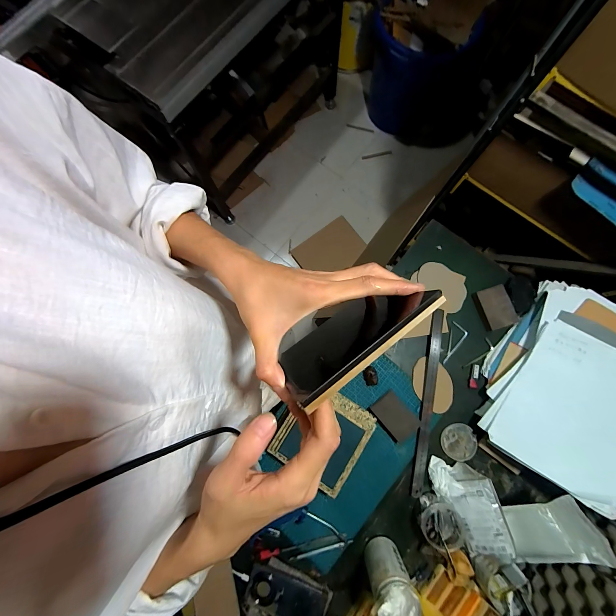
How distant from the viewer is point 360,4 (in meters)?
1.443

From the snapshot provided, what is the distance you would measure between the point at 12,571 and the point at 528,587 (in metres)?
0.817

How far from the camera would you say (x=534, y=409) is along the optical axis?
22.92 inches

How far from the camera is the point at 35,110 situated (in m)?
0.181

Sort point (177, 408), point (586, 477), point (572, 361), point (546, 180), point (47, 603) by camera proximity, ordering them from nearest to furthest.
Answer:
point (47, 603), point (177, 408), point (586, 477), point (572, 361), point (546, 180)

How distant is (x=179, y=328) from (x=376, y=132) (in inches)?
75.29

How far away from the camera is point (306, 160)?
1.649 m

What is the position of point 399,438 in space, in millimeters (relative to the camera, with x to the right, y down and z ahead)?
(209, 297, 626)

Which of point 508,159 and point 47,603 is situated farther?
point 508,159

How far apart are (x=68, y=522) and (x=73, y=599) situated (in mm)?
40

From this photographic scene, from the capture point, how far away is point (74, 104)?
212 mm

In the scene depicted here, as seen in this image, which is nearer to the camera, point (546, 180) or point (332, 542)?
point (332, 542)

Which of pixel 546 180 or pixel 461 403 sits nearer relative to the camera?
pixel 461 403

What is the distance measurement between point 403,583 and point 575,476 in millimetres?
379

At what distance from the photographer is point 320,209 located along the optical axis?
1.724 metres

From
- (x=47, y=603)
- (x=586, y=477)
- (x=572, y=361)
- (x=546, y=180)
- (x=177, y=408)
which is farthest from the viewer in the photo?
(x=546, y=180)

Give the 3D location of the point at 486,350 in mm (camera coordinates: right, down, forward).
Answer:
(431, 104, 664)

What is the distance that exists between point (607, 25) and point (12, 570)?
2.998 ft

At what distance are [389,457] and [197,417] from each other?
542 millimetres

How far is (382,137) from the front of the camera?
5.539ft

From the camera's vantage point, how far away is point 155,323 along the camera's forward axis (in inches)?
8.10

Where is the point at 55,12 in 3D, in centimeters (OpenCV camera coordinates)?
(-74.8, -87.3, 81.2)

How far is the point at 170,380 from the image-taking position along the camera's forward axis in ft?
0.726
